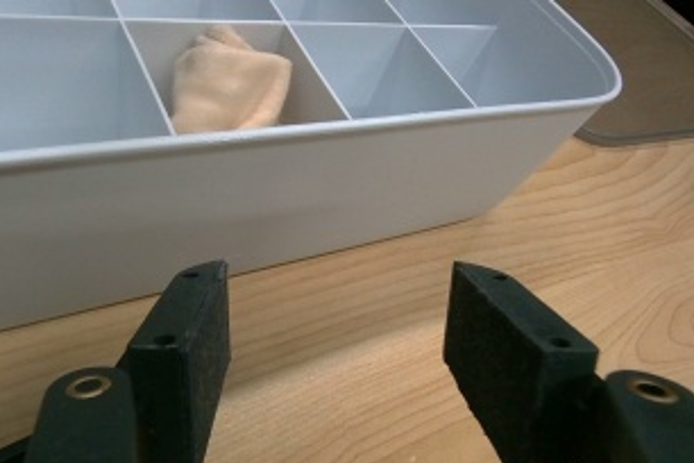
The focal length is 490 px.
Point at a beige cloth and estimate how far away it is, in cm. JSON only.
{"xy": [230, 85], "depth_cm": 16.6}
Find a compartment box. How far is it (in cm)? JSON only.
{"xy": [21, 198], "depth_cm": 10.1}
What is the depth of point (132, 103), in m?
0.166
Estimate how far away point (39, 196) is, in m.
0.103
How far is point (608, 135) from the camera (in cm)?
33.0
